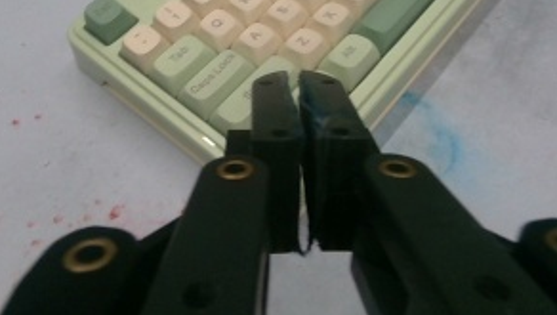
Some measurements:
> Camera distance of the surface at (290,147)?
8.3 cm
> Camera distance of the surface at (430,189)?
7.3 cm
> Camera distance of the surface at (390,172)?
7.9 cm
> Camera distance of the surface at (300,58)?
17.0 cm
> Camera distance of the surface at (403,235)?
6.3 cm
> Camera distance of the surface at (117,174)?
18.8 cm
